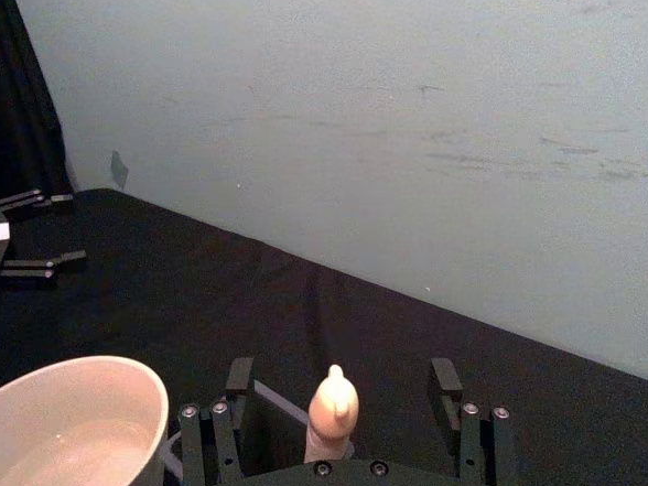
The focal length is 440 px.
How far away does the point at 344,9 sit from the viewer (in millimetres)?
402

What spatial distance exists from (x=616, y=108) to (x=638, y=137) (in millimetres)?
25

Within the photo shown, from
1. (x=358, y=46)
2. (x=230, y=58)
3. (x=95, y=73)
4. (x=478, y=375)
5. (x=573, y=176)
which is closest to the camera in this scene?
(x=573, y=176)

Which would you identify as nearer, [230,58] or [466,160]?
[466,160]

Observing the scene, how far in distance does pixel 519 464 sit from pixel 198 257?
16.89 inches

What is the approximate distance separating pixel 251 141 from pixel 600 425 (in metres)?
0.459

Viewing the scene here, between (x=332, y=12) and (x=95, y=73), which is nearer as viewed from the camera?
(x=332, y=12)

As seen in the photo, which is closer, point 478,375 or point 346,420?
point 346,420

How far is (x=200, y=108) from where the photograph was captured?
588mm

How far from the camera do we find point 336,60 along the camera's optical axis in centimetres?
42.9

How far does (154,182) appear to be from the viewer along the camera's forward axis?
73.7 cm

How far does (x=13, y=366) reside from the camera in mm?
413

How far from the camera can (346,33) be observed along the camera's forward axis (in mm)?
411

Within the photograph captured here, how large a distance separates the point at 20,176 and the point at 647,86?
40.27 inches

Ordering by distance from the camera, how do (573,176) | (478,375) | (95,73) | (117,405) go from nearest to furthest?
1. (117,405)
2. (573,176)
3. (478,375)
4. (95,73)

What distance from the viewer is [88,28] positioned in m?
0.680

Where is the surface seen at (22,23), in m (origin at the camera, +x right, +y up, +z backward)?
(-0.569, 0.414, -0.801)

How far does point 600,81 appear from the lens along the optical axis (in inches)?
11.99

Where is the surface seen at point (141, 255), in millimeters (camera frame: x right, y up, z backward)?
(-250, -17, -592)

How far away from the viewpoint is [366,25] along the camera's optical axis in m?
0.395

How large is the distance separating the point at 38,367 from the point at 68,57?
59.1 centimetres

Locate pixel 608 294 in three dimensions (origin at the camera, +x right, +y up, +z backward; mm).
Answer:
(236, -43, -359)

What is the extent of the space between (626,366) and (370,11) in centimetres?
38.4
